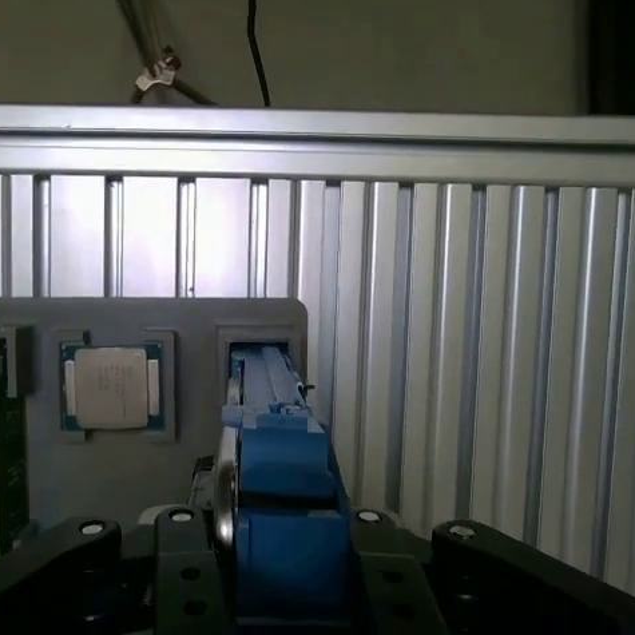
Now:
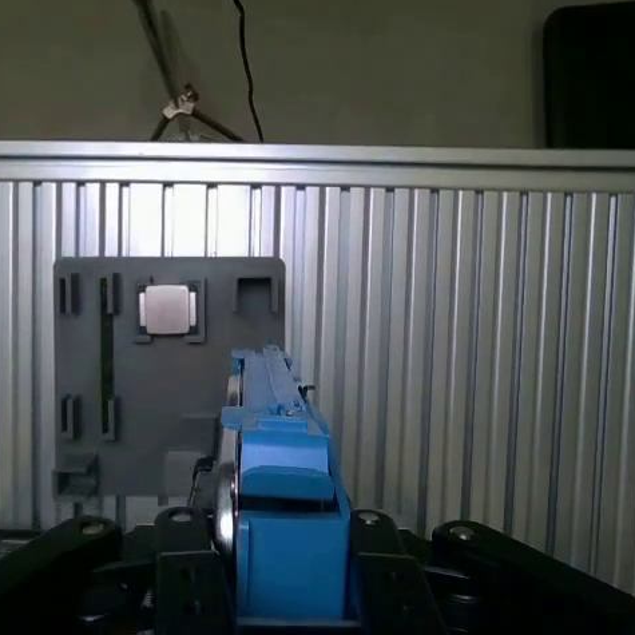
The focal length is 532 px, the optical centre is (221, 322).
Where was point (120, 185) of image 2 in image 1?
[35, 177]
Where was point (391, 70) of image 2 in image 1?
[409, 37]
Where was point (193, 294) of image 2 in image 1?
[154, 363]
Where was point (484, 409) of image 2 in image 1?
[623, 539]
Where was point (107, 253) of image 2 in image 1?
[15, 289]
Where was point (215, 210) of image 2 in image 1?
[193, 219]
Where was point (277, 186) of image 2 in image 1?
[294, 180]
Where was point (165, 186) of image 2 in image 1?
[105, 179]
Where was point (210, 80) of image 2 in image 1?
[196, 48]
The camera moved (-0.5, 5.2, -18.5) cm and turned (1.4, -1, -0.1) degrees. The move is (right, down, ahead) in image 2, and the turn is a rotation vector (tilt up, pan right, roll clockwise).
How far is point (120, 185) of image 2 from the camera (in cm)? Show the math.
In image 1: (35, 177)
Lens distortion: small
With the camera's turn undone = (35, 177) rotated by (-1.4, 1, 0.1) degrees = (47, 191)
Shift in x = 47 - 120 = -73 px
Pixels from centre = 47 - 221 = -174 px
Depth = (focal length · move right - pixels from centre · move ahead) / shift = (532 · (-0.5) - (-174) · (-18.5)) / (-73) = (-266 - 3219) / (-73) = -3485 / (-73) = 47.7 cm
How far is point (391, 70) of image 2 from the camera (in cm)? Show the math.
In image 1: (409, 37)
Lens distortion: small
With the camera's turn undone = (409, 37) rotated by (-1.4, 1, 0.1) degrees = (418, 52)
Shift in x = 418 - 391 = 27 px
Pixels from centre = 418 - 221 = 197 px
Depth = (focal length · move right - pixels from centre · move ahead) / shift = (532 · (-0.5) - 197 · (-18.5)) / 27 = (-266 - (-3644.5)) / 27 = 3378.5 / 27 = 125.1 cm
